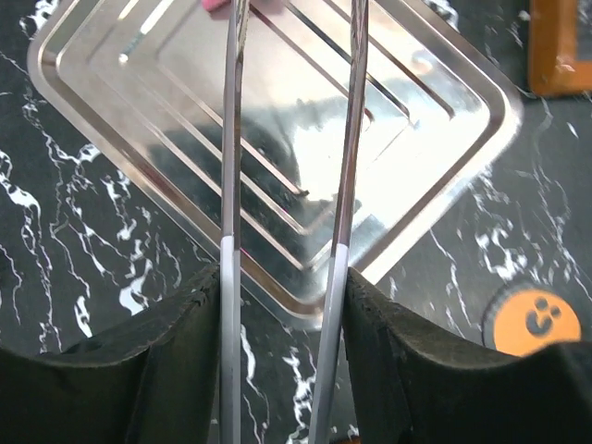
The distance from the camera to the spot at pixel <330, 205> is 33 cm.
From the viewpoint of this photo, the spot at pixel <158, 223> is 35 cm away.
Measured in 3D, the distance from the spot at pixel <69, 323> to the spot at pixel <25, 203> is 12 cm.
